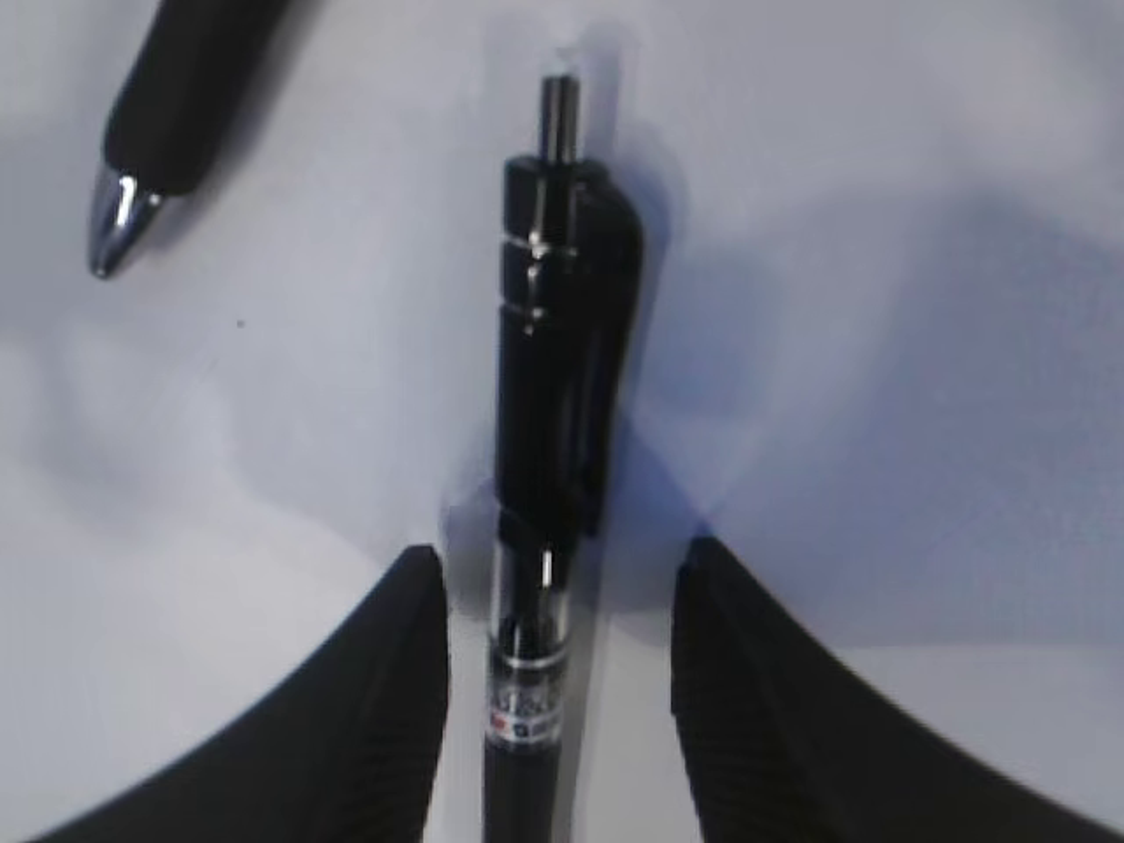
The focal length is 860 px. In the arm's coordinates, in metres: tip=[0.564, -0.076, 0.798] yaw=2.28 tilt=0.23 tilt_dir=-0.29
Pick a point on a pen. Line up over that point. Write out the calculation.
Pen: pixel (548, 527)
Where the gripper would land: (557, 570)
Gap right in the image ≈ 0.000 m
Gap up in the image ≈ 0.014 m
Image right, in the arm's axes = (cos(yaw), sin(yaw)) = (cos(2.28), sin(2.28)) = (-0.651, 0.759)
Image up, in the arm's axes = (-sin(yaw), cos(yaw)) = (-0.759, -0.651)
Move = gap right · image right + gap up · image up = 0.000 · (-0.651, 0.759) + 0.014 · (-0.759, -0.651) = (-0.011, -0.009) m
New position = tip + move = (0.564, -0.076) + (-0.011, -0.009) = (0.553, -0.085) m
Length of the move = √((-0.011)² + (-0.009)²) = 0.014 m
Already lined up (within 0.02 m)? 0.014 < 0.02, so yes
